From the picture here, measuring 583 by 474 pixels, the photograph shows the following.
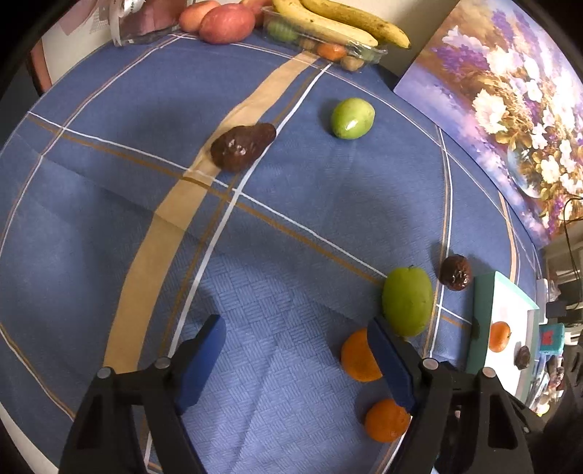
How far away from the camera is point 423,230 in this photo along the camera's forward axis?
0.604 feet

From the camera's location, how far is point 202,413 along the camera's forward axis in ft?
0.342

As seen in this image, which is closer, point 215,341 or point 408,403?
point 408,403

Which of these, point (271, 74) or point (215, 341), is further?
point (271, 74)

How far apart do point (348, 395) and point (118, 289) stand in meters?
0.168

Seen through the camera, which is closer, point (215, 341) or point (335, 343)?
point (215, 341)

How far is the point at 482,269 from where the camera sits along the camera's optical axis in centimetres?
20.7

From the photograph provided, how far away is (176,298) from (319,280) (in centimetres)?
9.1

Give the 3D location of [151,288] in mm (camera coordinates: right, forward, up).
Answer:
(-86, 114, -20)

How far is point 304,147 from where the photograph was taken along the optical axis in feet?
0.549

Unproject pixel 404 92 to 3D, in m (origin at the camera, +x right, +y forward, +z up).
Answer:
(0.165, 0.239, 0.247)

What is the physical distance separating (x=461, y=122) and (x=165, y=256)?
42.4 centimetres

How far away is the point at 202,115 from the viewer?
150 mm

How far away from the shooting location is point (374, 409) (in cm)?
12.4

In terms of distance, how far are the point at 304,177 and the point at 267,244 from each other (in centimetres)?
6.0

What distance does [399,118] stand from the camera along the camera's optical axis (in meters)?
0.223

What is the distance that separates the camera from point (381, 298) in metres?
0.155

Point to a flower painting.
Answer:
[510, 90]
